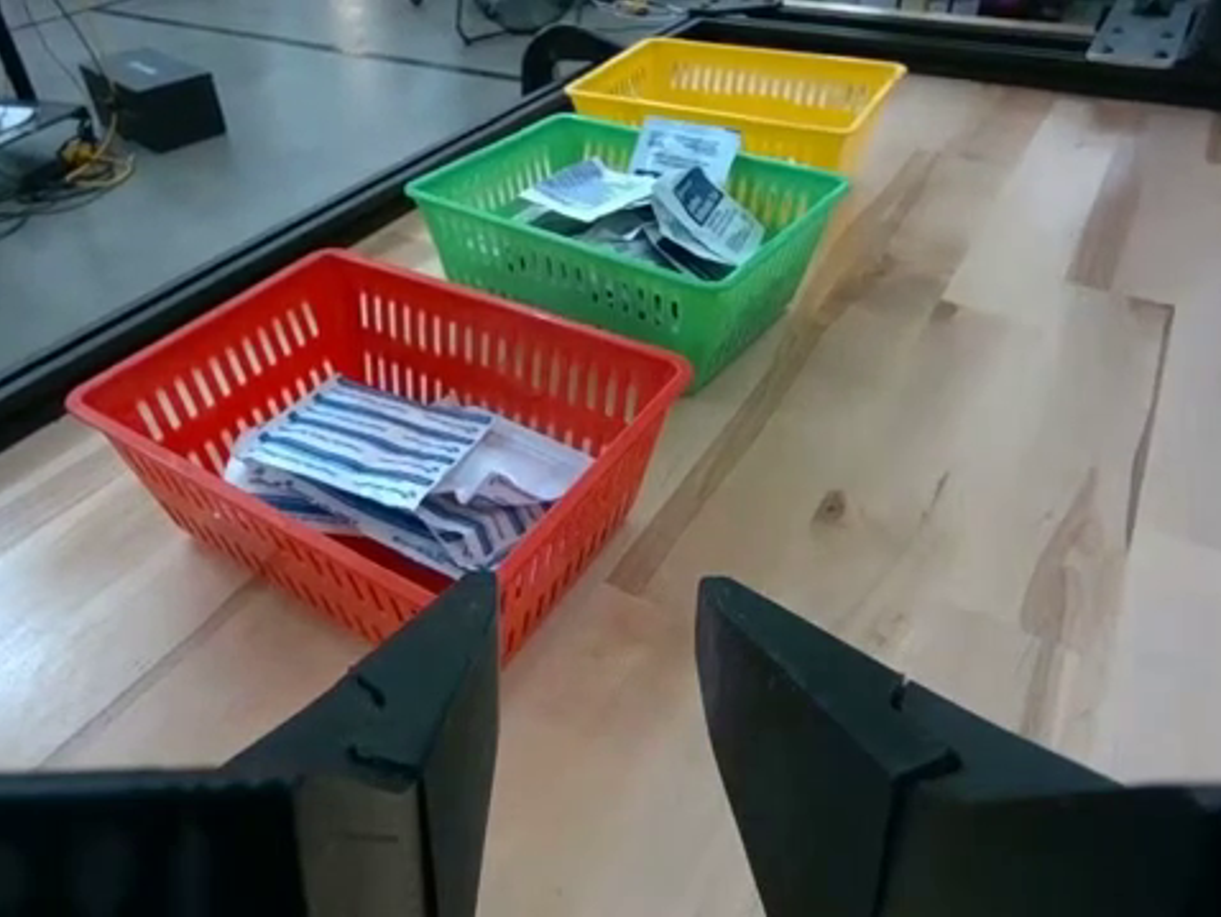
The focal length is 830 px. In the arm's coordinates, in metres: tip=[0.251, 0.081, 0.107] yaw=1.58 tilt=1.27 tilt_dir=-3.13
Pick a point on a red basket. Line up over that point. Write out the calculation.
Red basket: pixel (384, 435)
Spot straight below the gripper: below the image
Offset right in the image ≈ -0.056 m
Offset up in the image ≈ 0.138 m
Image right, in the arm's axes = (cos(yaw), sin(yaw)) = (cos(1.58), sin(1.58)) = (-0.009, 1.000)
Image up, in the arm's axes = (-sin(yaw), cos(yaw)) = (-1.000, -0.009)
Move = offset right × image right + offset up × image up = -0.056 × (-0.009, 1.000) + 0.138 × (-1.000, -0.009) = (-0.137, -0.057) m
New position = tip + move = (0.251, 0.081) + (-0.137, -0.057) = (0.114, 0.024) m
Distance to move = √((-0.137)² + (-0.057)²) = 0.148 m
Lined up before moving (within 0.02 m)? 0.148 ≥ 0.02, so no
